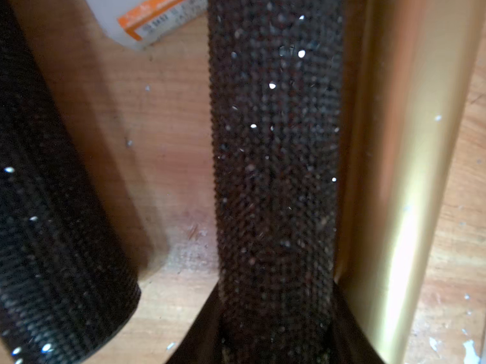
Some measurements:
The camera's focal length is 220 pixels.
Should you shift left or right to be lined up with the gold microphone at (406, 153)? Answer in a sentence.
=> Measured against the claw, the gold microphone at (406, 153) lies right.
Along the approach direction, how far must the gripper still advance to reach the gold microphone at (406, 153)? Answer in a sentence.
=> In the gripper's forward direction, the gap from the tips to the gold microphone at (406, 153) measures 0.7 cm.
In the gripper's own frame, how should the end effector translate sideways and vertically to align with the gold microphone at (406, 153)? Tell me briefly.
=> You'd move 4.7 cm to the right and 5.8 cm up.
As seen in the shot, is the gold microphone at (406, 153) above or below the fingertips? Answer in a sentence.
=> In the shot, the gold microphone at (406, 153) is above the fingertips.
